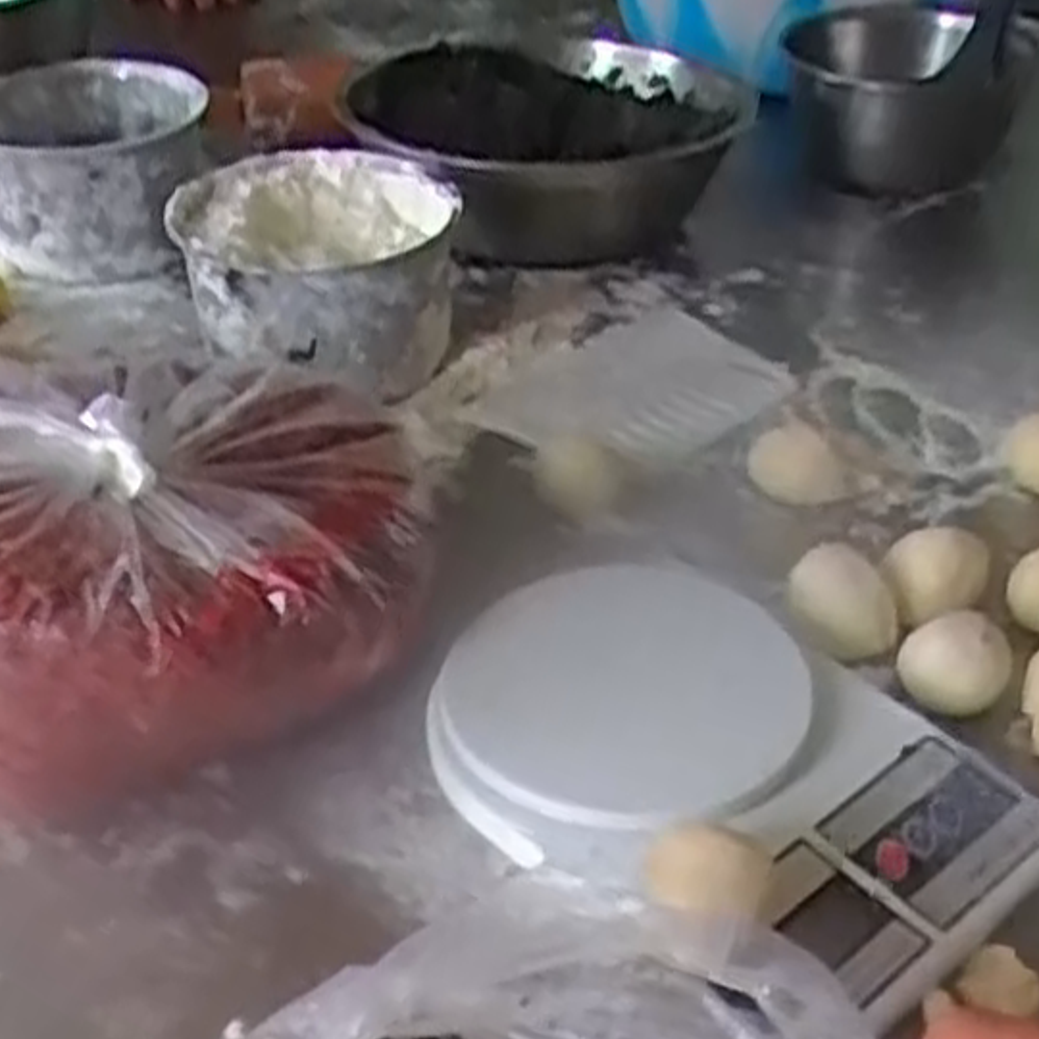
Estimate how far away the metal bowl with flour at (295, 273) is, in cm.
78.6
